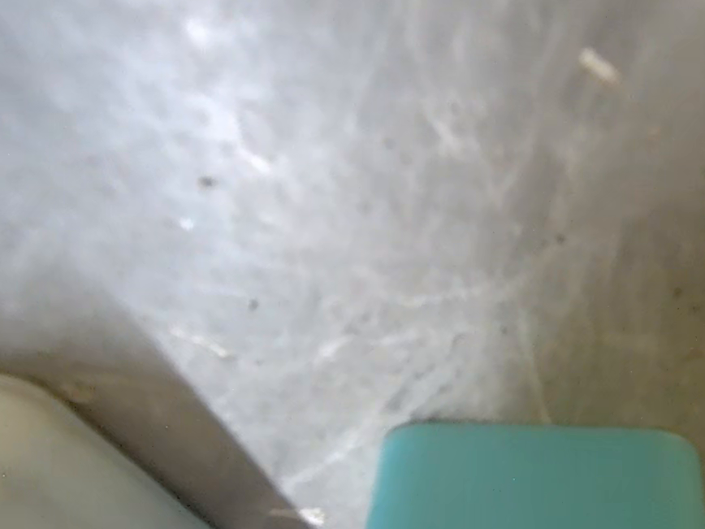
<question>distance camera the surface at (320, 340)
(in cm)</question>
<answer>6.6 centimetres</answer>
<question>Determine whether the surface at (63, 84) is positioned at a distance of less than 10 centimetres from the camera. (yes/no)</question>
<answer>yes</answer>
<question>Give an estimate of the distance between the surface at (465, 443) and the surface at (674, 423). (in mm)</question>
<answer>27 millimetres</answer>
